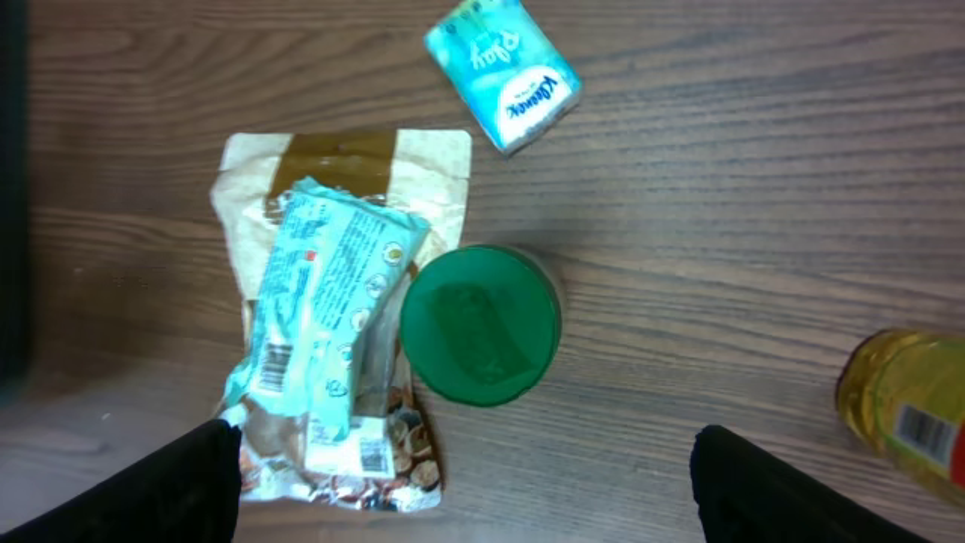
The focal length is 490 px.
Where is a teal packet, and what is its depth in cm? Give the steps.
Pixel: (510, 74)
Opposite edges: (464, 98), (543, 35)
Span in the image = sqrt((543 - 464)^2 + (98 - 35)^2) = 101 px
Physical span: about 5.0 cm
Distance from the camera = focal length * physical span / span in the image = 490 * 5.0 / 101 = 24.3 cm
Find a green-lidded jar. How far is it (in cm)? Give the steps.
Pixel: (480, 332)
Opposite edges: (401, 316), (560, 334)
Span in the image = sqrt((560 - 401)^2 + (334 - 316)^2) = 160 px
Physical span: about 6.5 cm
Distance from the camera = focal length * physical span / span in the image = 490 * 6.5 / 160 = 19.9 cm
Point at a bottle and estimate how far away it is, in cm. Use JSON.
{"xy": [902, 377], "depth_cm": 20.7}
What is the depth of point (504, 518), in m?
0.285
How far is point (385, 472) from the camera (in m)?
0.268
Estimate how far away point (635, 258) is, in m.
0.263
